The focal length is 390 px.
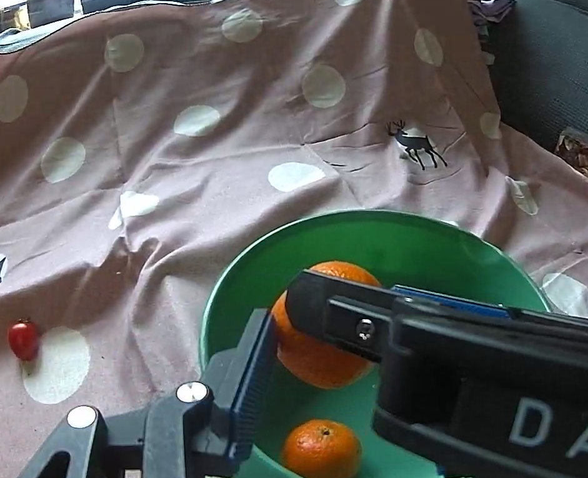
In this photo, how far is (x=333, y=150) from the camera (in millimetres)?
505

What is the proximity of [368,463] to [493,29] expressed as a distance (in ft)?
2.647

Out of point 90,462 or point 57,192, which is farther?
point 57,192

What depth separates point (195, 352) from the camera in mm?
230

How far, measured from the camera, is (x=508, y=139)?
1.816ft

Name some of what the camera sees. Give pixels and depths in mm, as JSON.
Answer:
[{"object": "smaller orange", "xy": [322, 452], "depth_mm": 175}, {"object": "pink polka-dot cloth", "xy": [145, 166], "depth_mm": 436}]

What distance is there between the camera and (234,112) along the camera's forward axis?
52.2 cm

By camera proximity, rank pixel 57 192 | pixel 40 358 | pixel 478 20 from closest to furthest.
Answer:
pixel 40 358 < pixel 57 192 < pixel 478 20

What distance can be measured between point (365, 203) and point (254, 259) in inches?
8.24

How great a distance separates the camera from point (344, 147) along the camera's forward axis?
514mm

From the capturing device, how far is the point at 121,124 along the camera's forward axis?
0.472 meters

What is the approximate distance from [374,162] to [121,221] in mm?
324

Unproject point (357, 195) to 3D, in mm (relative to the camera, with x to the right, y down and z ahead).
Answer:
(71, -50, 429)

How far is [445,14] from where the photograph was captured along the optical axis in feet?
1.731

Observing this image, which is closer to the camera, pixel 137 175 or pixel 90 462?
pixel 90 462

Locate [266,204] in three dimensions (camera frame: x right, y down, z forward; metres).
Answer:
(-0.028, -0.035, 0.386)

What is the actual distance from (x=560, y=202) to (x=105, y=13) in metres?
0.771

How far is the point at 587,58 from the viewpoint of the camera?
0.493 meters
